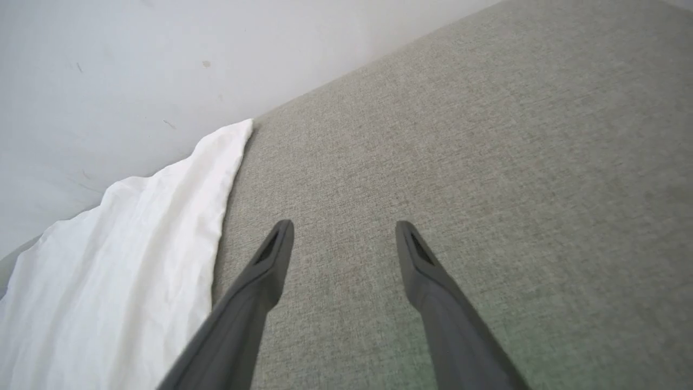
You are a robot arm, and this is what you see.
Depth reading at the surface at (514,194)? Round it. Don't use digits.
Thirteen centimetres.
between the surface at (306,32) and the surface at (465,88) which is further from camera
The surface at (306,32).
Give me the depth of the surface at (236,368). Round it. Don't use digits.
Six centimetres.
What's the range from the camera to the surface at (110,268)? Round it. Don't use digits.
Twenty-two centimetres.
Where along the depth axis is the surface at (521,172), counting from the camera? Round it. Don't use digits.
Fourteen centimetres.
